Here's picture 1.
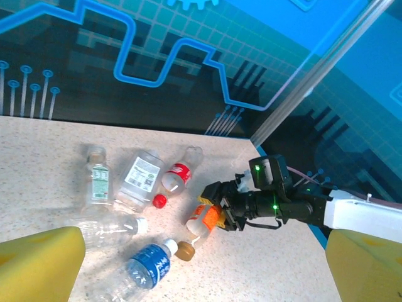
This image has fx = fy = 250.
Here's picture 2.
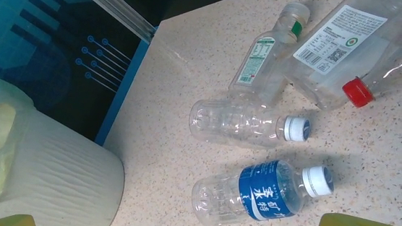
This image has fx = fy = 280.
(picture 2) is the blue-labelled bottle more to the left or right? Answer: right
